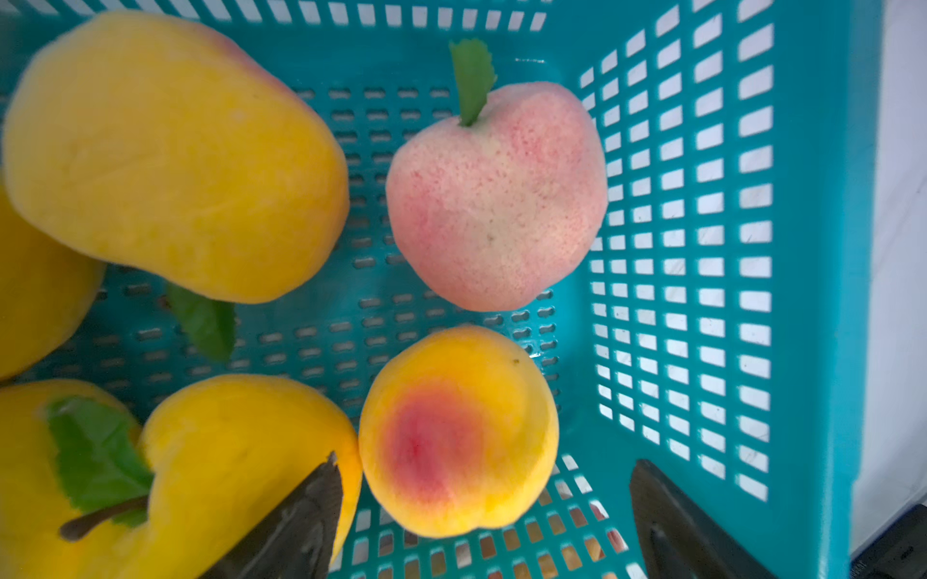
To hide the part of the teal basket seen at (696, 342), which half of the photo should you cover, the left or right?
right

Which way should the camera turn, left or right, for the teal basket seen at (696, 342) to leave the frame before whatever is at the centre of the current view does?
left

